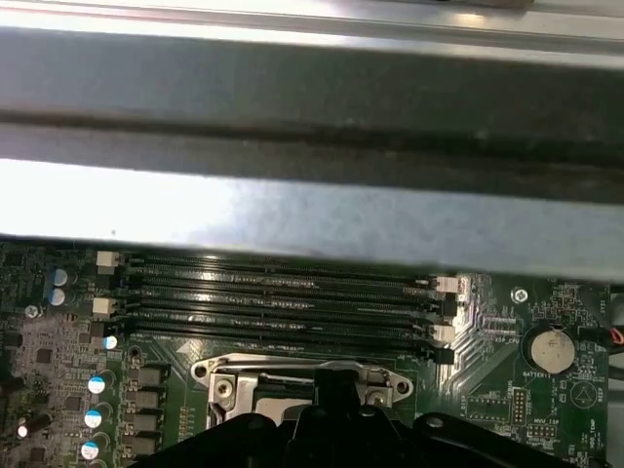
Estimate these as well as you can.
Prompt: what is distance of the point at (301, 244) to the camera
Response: roughly 3.4cm

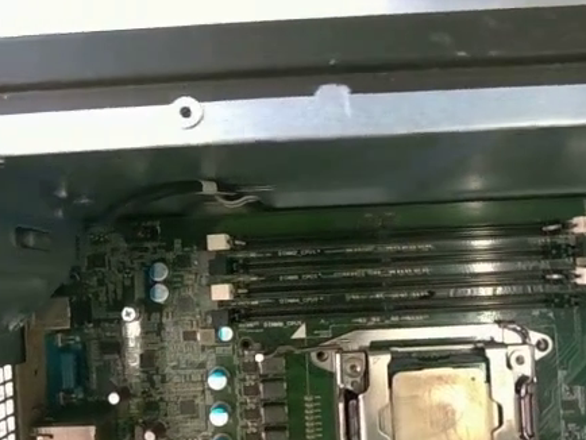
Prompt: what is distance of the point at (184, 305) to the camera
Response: roughly 22.5cm

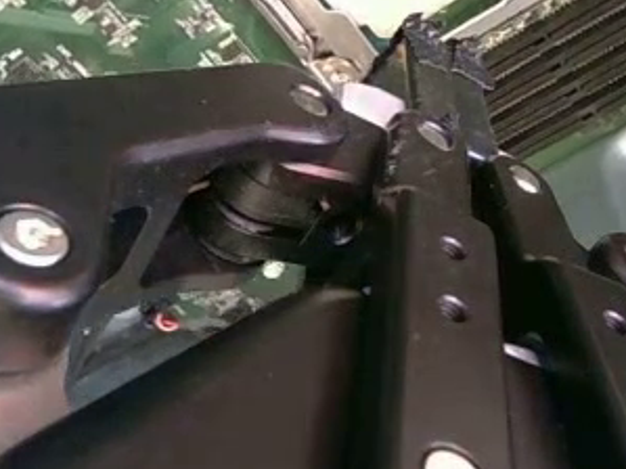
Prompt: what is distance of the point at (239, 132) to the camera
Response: roughly 10.0cm

